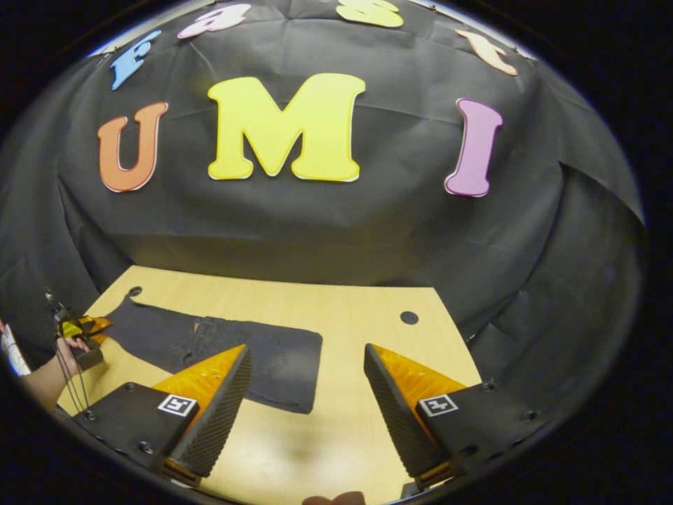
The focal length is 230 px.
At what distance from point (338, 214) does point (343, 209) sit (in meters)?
0.017

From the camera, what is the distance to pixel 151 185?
1.323 feet

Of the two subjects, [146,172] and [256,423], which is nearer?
[256,423]

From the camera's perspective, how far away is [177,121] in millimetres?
336

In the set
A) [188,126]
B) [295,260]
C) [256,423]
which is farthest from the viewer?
[295,260]

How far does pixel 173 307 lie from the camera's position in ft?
1.595

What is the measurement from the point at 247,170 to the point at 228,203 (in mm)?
102

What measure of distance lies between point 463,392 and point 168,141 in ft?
2.147

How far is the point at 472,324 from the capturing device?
2.513 ft

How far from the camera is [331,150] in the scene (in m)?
0.424

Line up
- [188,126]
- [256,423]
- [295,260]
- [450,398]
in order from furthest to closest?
[295,260] → [188,126] → [256,423] → [450,398]

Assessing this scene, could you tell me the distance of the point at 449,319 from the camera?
22.60 inches

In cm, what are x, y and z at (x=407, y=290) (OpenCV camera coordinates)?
(23.4, 13.8, 69.4)

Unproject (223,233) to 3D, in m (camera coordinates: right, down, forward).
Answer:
(-0.287, -0.058, 0.518)

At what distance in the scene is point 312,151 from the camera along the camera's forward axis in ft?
1.387

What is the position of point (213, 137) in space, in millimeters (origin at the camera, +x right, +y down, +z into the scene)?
(-263, -298, 382)

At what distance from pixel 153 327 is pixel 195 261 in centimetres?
26.7

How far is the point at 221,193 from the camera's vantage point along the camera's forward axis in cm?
45.5

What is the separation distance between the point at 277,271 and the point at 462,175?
1.921 ft

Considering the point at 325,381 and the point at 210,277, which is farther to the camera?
the point at 210,277

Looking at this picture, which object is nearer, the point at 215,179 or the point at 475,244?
the point at 215,179

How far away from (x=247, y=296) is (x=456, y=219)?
24.77 inches

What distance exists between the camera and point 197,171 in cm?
41.9
